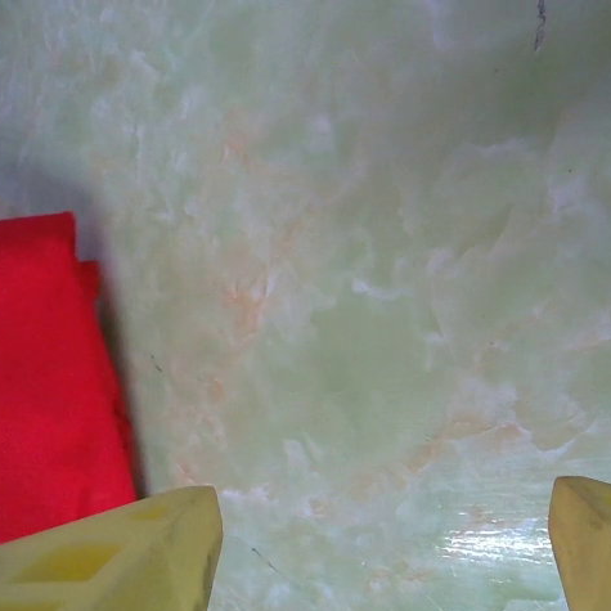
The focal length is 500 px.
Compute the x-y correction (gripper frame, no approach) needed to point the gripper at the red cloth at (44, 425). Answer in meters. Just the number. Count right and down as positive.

(-0.184, 0.100)

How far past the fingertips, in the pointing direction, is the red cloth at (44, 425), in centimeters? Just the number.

15.2

